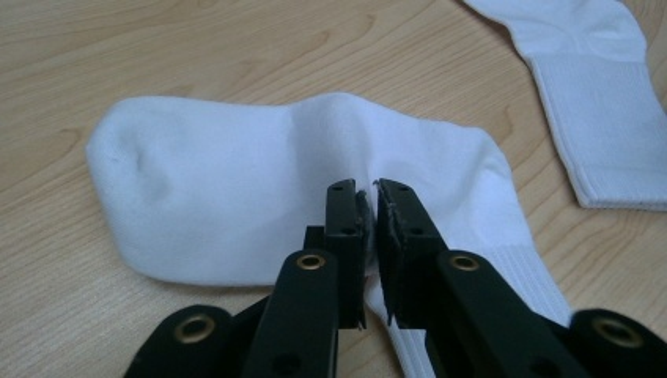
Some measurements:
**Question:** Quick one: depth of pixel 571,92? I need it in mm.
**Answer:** 192

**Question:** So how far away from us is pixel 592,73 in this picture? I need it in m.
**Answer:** 0.202

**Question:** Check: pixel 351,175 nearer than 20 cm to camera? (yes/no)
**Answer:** yes

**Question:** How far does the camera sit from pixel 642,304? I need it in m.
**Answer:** 0.136

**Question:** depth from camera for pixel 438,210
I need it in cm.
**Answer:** 12.4

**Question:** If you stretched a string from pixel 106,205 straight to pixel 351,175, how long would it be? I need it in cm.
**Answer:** 7.5

